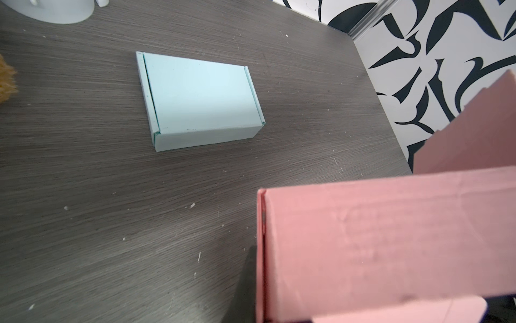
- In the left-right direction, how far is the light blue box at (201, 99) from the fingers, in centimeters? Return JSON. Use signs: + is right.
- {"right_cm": -8.0}
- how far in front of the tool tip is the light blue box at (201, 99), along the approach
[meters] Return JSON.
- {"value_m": 0.184}
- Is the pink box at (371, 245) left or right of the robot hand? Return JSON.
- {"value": "right"}
